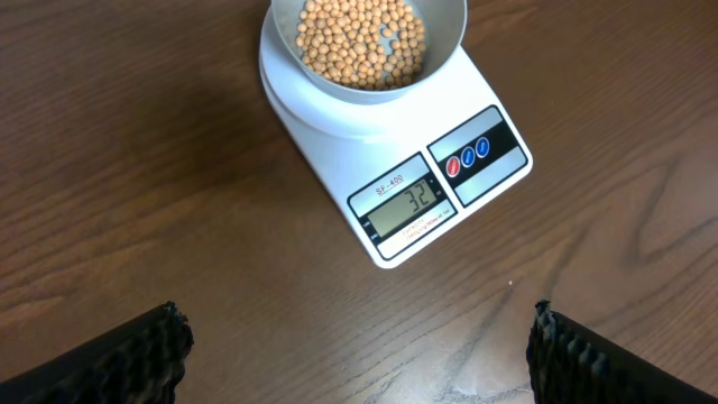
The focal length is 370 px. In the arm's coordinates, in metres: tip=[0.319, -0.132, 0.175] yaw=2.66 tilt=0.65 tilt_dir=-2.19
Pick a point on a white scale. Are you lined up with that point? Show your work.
White scale: pixel (415, 157)
Going straight down, the gripper lands at: (336, 292)
Offset right in the image ~ 0.056 m
Offset up in the image ~ 0.099 m
Image right, in the arm's axes = (cos(yaw), sin(yaw)) = (cos(2.66), sin(2.66)) = (-0.886, 0.463)
Image up, in the arm's axes = (-sin(yaw), cos(yaw)) = (-0.463, -0.886)
Move = offset right * image right + offset up * image up = 0.056 * (-0.886, 0.463) + 0.099 * (-0.463, -0.886) = (-0.095, -0.062) m
New position = tip + move = (0.319, -0.132) + (-0.095, -0.062) = (0.224, -0.194) m
Length of the move = sqrt((-0.095)**2 + (-0.062)**2) = 0.113 m
Lined up (within 0.02 m)? 0.113 >= 0.02, so no
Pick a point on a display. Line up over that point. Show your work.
Display: pixel (415, 200)
Going straight down, the gripper lands at: (336, 292)
Offset right in the image ~ 0.057 m
Offset up in the image ~ 0.067 m
Image right, in the arm's axes = (cos(yaw), sin(yaw)) = (cos(2.66), sin(2.66)) = (-0.886, 0.463)
Image up, in the arm's axes = (-sin(yaw), cos(yaw)) = (-0.463, -0.886)
Move = offset right * image right + offset up * image up = 0.057 * (-0.886, 0.463) + 0.067 * (-0.463, -0.886) = (-0.082, -0.033) m
New position = tip + move = (0.319, -0.132) + (-0.082, -0.033) = (0.237, -0.165) m
Length of the move = sqrt((-0.082)**2 + (-0.033)**2) = 0.088 m
Already lined up (within 0.02 m)? 0.088 >= 0.02, so no
